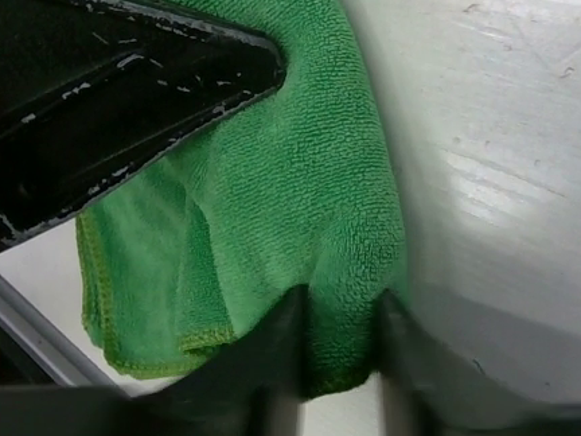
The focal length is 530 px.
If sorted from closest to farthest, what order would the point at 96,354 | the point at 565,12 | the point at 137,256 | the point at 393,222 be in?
the point at 565,12 → the point at 393,222 → the point at 137,256 → the point at 96,354

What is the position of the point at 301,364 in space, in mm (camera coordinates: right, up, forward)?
(3, -36, 129)

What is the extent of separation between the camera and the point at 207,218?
0.17 meters

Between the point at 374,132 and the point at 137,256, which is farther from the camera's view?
the point at 137,256

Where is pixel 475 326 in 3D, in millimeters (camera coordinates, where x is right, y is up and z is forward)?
(53, -31, 146)

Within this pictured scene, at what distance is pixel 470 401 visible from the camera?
0.226 feet

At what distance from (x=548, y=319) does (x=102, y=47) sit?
0.424 ft

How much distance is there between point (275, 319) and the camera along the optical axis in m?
0.12

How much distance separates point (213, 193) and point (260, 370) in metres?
0.08

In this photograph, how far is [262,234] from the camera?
151 millimetres

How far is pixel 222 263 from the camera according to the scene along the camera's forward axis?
162 millimetres

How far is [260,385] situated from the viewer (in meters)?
0.08

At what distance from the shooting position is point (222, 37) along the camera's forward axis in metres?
0.14

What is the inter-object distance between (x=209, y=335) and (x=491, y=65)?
0.12m

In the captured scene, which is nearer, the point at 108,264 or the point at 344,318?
the point at 344,318

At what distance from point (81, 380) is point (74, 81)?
24.9cm

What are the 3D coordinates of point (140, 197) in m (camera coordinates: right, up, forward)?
(-0.056, 0.008, 0.205)

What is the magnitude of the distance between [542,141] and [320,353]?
0.07 metres

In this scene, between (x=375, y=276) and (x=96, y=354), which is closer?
(x=375, y=276)

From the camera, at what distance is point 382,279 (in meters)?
0.14

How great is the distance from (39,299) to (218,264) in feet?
0.78

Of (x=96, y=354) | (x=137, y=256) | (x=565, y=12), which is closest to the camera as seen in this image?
(x=565, y=12)

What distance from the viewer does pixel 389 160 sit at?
14.6 centimetres
